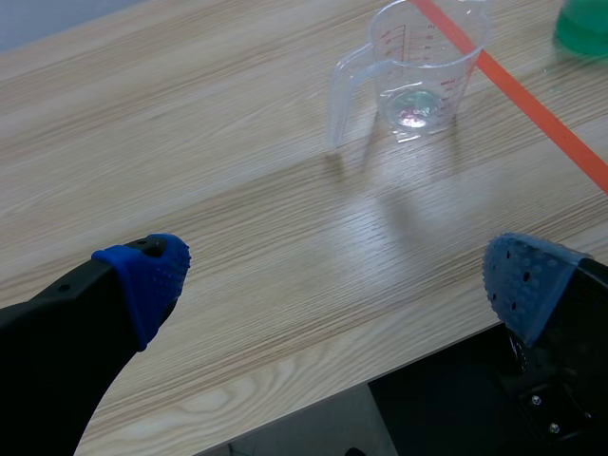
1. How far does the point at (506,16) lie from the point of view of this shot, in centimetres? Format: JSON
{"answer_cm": 40.9}
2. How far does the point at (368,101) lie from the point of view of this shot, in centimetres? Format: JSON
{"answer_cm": 37.9}
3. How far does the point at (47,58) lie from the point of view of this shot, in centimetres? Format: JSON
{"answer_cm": 50.7}
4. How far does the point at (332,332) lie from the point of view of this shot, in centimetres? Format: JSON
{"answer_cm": 27.4}
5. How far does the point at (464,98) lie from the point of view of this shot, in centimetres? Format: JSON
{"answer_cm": 36.2}
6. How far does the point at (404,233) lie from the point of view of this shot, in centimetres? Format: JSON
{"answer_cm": 30.4}
